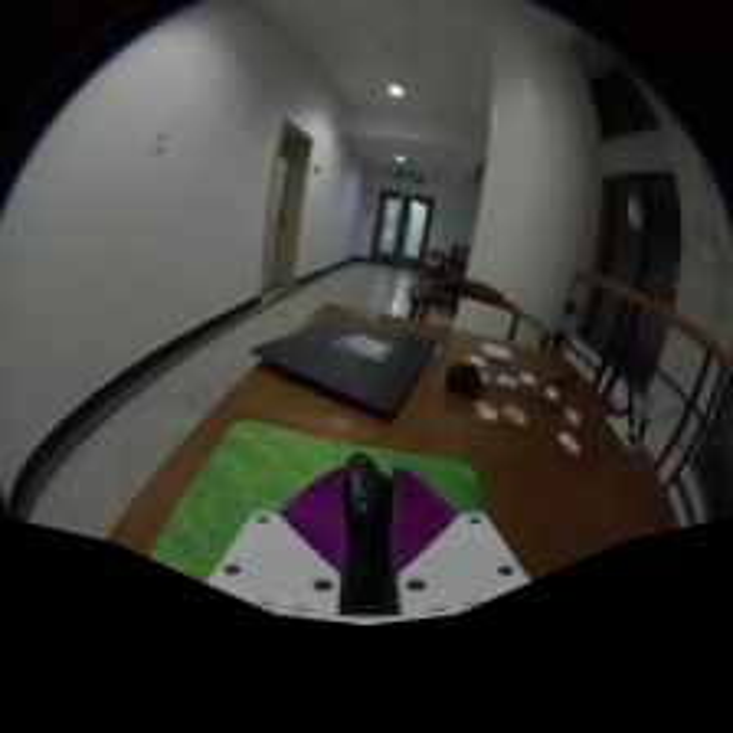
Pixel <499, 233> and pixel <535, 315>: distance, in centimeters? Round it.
About 51 cm apart.
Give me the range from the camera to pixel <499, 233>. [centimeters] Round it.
Looks like 139 cm.
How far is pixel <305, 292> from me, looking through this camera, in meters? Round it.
It's about 3.52 m away.
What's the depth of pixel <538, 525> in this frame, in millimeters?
Looks like 206 mm.
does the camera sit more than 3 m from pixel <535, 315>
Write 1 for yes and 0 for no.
0
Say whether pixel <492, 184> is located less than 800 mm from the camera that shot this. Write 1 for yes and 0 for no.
0
